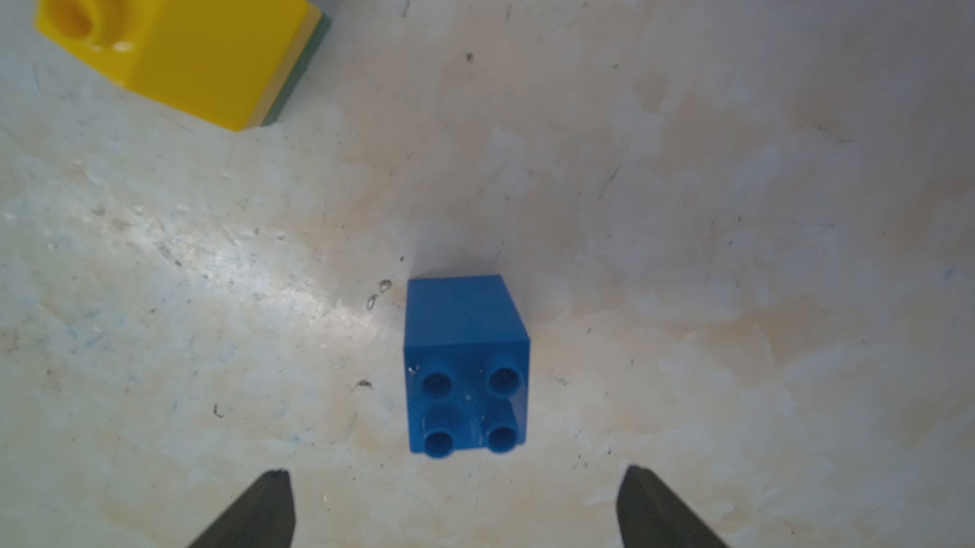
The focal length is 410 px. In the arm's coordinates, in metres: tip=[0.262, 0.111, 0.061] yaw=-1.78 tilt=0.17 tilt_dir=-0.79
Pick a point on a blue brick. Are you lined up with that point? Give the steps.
Blue brick: at (465, 338)
Going straight down, the gripper lands at: (459, 441)
Gap right in the picture ≈ 0.002 m
Gap up in the picture ≈ 0.026 m
Picture right, in the arm's axes = (cos(yaw), sin(yaw)) = (cos(-1.78), sin(-1.78)) = (-0.208, -0.978)
Picture up, in the arm's axes = (-sin(yaw), cos(yaw)) = (0.978, -0.208)
Move = gap right × picture right + gap up × picture up = 0.002 × (-0.208, -0.978) + 0.026 × (0.978, -0.208) = (0.025, -0.007) m
Target = tip + move = (0.262, 0.111) + (0.025, -0.007) = (0.287, 0.104) m
Distance to move = √(0.025² + (-0.007)²) = 0.026 m
Lined up (within 0.02 m)? 0.026 ≥ 0.02, so no
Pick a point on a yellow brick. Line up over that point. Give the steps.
Yellow brick: at (160, 3)
Going straight down, the gripper lands at: (459, 441)
Gap right in the picture ≈ -0.054 m
Gap up in the picture ≈ 0.093 m
Picture right, in the arm's axes = (cos(yaw), sin(yaw)) = (cos(-1.78), sin(-1.78)) = (-0.208, -0.978)
Picture up, in the arm's axes = (-sin(yaw), cos(yaw)) = (0.978, -0.208)
Move = gap right × picture right + gap up × picture up = -0.054 × (-0.208, -0.978) + 0.093 × (0.978, -0.208) = (0.102, 0.033) m
Target = tip + move = (0.262, 0.111) + (0.102, 0.033) = (0.364, 0.144) m
Distance to move = √(0.102² + 0.033²) = 0.107 m
Lined up already (within 0.02 m)? 0.107 ≥ 0.02, so no
